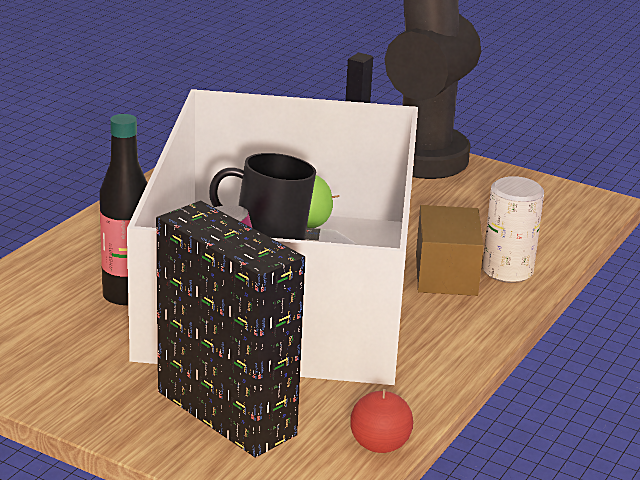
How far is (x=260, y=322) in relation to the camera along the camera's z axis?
1.391m

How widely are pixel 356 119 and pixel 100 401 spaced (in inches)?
21.69

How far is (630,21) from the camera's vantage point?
15.830ft

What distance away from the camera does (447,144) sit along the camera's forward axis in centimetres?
208.9

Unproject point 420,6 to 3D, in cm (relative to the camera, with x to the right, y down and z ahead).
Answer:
(14.0, -32.4, 198.4)

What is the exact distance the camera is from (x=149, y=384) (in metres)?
1.577

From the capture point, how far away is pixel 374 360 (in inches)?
62.38

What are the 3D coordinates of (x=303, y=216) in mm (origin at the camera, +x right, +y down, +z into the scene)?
(-19, -28, 1680)

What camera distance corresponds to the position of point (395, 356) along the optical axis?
1579mm

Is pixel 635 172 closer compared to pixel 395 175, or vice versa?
pixel 395 175

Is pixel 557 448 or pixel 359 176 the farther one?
pixel 557 448

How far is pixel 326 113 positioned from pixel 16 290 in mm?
462

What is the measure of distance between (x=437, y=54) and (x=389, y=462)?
71.0 centimetres

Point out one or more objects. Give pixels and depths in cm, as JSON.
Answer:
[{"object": "box", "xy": [449, 250], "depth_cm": 175.1}]

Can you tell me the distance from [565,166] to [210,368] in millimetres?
2441

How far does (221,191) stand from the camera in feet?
6.387

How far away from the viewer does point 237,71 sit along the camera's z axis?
13.989 feet
